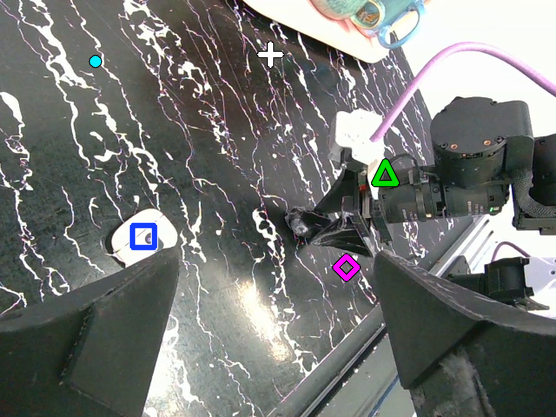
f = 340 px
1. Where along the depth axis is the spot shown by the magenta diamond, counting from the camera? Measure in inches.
18.9 inches.
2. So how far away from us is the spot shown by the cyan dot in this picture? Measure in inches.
12.9 inches.
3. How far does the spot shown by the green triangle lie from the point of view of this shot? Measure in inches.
14.2 inches.
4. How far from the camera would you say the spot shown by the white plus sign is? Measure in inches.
19.2 inches.
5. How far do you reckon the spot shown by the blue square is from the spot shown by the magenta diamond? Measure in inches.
11.3 inches.
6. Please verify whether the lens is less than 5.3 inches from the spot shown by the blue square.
No.
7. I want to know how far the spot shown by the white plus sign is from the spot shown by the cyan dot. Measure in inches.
9.7 inches.
